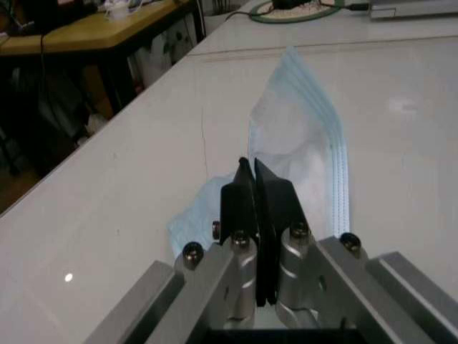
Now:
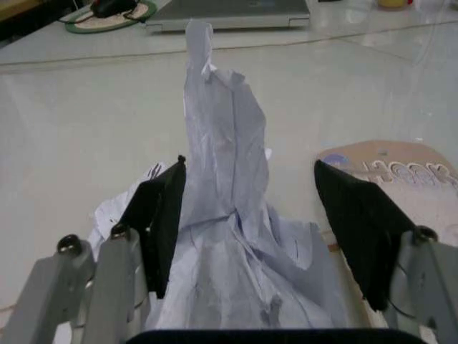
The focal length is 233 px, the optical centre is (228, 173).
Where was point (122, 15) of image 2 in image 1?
[311, 5]
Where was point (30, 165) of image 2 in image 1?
[406, 155]
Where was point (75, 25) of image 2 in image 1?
[262, 16]
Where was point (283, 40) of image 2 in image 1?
out of view
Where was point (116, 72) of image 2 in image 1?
[382, 57]
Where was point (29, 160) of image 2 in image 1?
[397, 150]
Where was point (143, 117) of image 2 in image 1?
out of view
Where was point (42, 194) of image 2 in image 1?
out of view
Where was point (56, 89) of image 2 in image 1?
[319, 73]
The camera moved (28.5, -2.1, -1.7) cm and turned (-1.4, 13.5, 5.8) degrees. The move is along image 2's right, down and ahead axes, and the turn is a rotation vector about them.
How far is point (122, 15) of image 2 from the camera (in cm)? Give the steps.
Match in image 1: (311, 5)
Lens distortion: small, but non-square pixels can throw off triangulation
Estimated depth ≈ 55.3 cm
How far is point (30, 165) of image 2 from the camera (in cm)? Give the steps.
Match in image 1: (406, 155)
Lens distortion: small
With the camera's turn undone = (406, 155) rotated by (1.4, -13.5, -5.8) degrees = (329, 139)
Parallax in x = 329 - 30 = 299 px
Pixels from centre = 329 - 228 = 101 px
Depth = (focal length * move right - pixels from centre * move ahead) / parallax = (233 * 28.5 - 101 * (-1.7)) / 299 = (6640.5 - (-171.7)) / 299 = 6812.2 / 299 = 22.8 cm
